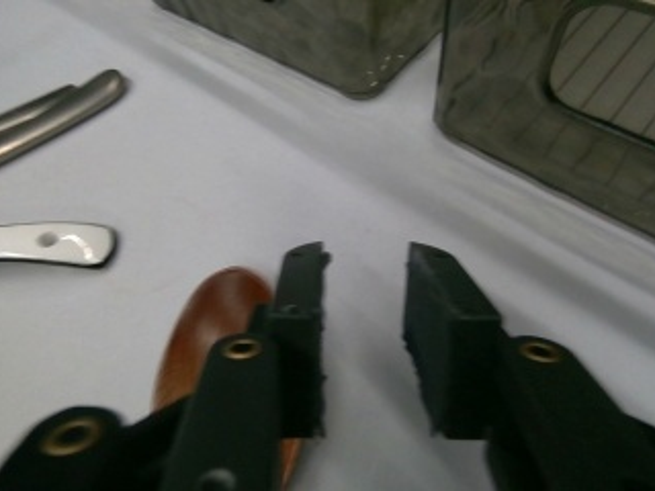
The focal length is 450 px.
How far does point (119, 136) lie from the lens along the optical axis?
185 mm

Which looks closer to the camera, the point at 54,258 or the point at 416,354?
the point at 416,354

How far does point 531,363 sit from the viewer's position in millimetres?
67

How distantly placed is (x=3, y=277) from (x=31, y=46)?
14.3cm

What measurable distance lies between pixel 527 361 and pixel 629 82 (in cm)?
14.1

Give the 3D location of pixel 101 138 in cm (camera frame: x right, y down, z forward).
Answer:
(-9.6, -4.6, 18.6)

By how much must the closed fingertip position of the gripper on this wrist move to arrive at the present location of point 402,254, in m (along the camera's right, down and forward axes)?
(0.016, -0.006, 0.026)

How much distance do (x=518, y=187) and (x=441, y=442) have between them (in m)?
0.08

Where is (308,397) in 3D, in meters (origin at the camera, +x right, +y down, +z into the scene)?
(-0.003, 0.026, 0.075)

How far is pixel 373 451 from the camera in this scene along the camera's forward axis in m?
0.11

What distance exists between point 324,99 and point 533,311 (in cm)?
11.0

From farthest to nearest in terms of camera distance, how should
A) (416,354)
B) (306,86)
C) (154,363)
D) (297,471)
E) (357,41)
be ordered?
(306,86) > (357,41) > (154,363) > (297,471) > (416,354)

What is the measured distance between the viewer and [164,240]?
0.15m

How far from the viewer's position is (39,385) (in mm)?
135

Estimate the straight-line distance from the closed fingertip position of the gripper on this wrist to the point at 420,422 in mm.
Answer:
41

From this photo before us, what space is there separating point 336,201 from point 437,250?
0.06m

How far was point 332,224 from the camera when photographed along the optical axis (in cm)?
14.8

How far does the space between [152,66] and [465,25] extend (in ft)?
0.48

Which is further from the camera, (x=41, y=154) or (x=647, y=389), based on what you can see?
(x=41, y=154)

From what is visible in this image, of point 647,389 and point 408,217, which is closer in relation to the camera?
point 647,389

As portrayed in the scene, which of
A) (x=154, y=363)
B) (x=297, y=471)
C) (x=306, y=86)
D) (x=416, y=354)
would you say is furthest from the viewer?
(x=306, y=86)

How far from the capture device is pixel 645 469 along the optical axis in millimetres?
49

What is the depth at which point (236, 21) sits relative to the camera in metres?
0.19

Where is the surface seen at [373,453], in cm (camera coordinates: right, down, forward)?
(1.2, 5.3, 11.3)

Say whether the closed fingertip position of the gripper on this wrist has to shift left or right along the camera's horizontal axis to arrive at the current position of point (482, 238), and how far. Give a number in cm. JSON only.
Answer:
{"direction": "right", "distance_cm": 4.1}

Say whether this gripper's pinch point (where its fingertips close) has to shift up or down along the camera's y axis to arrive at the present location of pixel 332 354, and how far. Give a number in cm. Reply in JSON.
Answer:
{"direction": "down", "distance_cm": 2.3}

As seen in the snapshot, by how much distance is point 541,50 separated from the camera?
0.11 m
